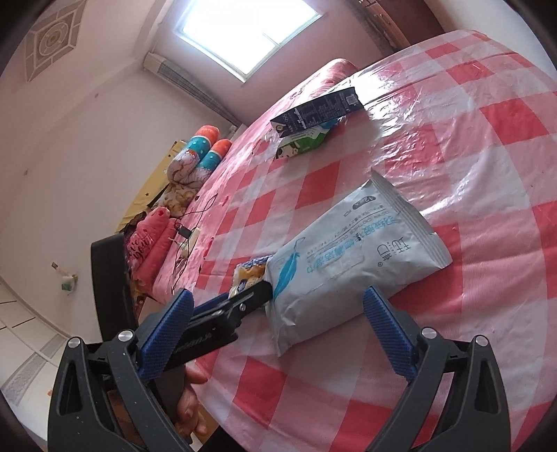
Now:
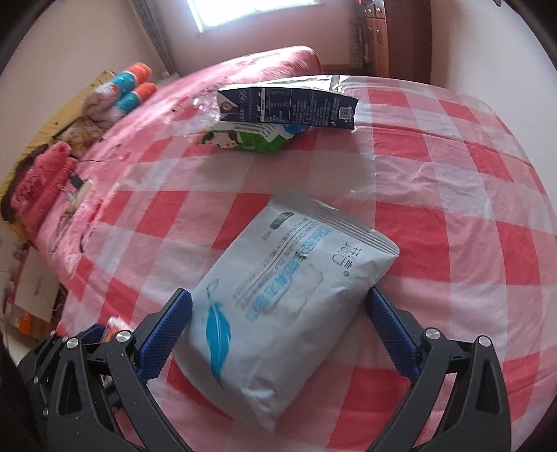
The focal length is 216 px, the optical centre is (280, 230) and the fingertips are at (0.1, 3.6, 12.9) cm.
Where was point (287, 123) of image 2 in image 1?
[321, 123]
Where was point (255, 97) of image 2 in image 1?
[293, 115]
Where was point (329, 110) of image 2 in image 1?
[340, 103]
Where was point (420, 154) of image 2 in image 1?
[412, 98]
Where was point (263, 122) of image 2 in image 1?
[306, 128]
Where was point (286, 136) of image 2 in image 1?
[325, 131]
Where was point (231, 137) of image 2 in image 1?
[292, 146]
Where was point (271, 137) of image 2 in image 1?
[314, 135]
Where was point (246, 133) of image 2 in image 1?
[299, 139]
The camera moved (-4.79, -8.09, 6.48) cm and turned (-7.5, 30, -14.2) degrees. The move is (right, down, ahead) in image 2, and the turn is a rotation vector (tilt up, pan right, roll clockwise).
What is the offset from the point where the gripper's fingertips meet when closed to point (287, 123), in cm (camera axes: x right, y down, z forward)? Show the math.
Match in image 1: (321, 123)
Lens distortion: too large to triangulate
Depth: about 18.4 cm
Right of the camera: about 0.7 cm
Down from the camera: about -10.0 cm
From the fingertips = (right, down, depth) - fingertips = (0.7, -10.0, 18.4) - (0.1, 3.6, 12.9) = (0.6, -13.6, 5.5) cm
If I closed now, would that point be between the fingertips? no
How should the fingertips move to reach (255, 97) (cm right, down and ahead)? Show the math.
Match in image 1: (293, 115)
Lens distortion: too large to triangulate
Depth: about 16.5 cm
Right of the camera: about -2.2 cm
Down from the camera: about -12.0 cm
From the fingertips = (right, down, depth) - fingertips = (-2.2, -12.0, 16.5) - (0.1, 3.6, 12.9) = (-2.3, -15.6, 3.6) cm
If I closed now, would that point be between the fingertips? no
